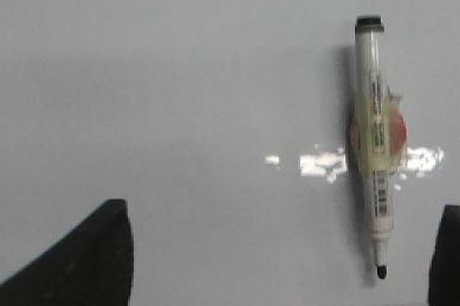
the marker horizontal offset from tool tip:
Right by 1.9 inches.
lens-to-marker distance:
11.6 inches.
